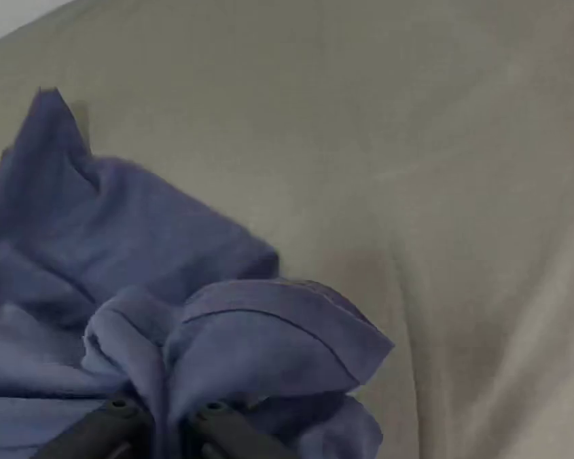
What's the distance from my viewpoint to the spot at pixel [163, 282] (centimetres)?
approx. 20.2 centimetres
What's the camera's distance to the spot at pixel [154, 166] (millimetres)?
approx. 291 millimetres
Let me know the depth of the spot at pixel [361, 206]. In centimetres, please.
approx. 24.4 centimetres
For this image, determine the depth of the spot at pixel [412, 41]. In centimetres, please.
approx. 34.2 centimetres
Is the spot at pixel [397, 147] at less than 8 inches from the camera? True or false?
false
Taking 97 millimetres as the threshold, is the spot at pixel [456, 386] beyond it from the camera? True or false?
true
